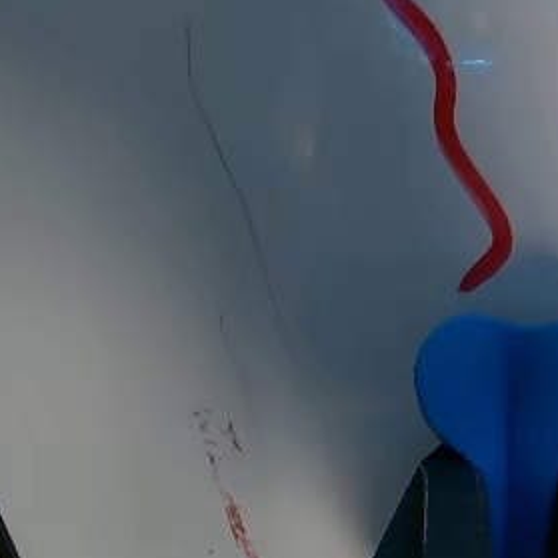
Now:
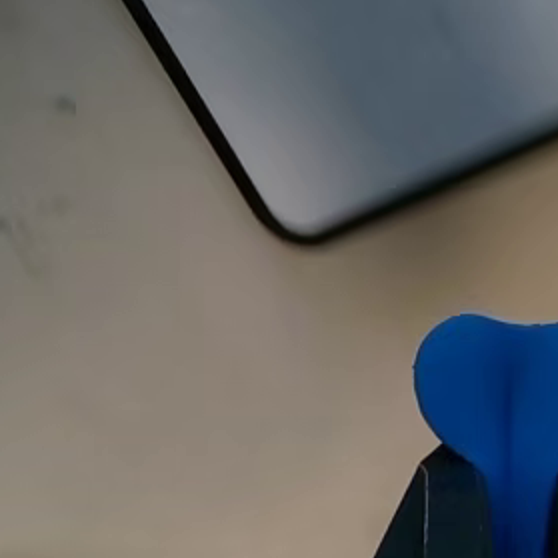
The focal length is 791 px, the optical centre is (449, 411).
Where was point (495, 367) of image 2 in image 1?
moved
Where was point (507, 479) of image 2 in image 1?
moved
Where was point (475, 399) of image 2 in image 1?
moved
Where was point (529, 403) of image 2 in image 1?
moved
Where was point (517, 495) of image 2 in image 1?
moved
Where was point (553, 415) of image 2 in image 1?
moved
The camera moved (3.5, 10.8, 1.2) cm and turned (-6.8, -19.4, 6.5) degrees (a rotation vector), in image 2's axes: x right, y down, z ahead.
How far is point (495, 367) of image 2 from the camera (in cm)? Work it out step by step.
Match in image 1: it moved, so can't triangulate
Depth ≈ 10.4 cm
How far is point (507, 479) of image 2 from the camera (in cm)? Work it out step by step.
Match in image 1: it moved, so can't triangulate
Depth ≈ 10.3 cm
